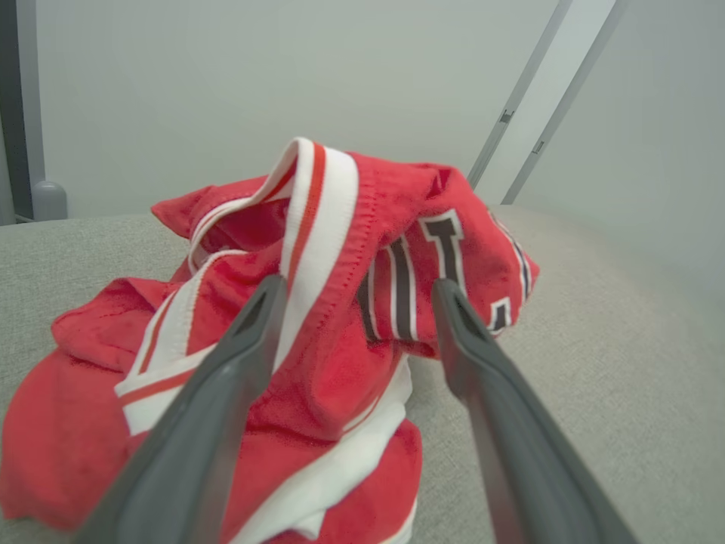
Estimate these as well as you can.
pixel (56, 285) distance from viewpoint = 9 in
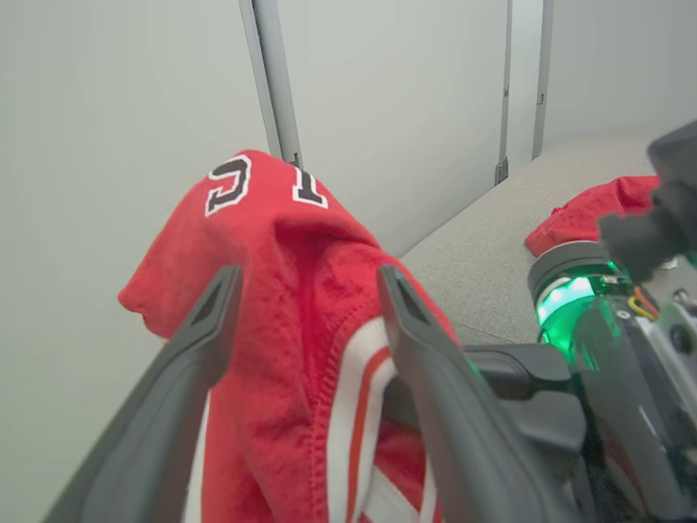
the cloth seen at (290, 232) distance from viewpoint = 5 in
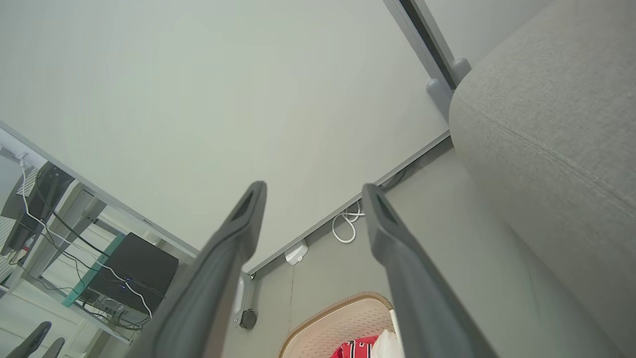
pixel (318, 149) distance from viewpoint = 28 in
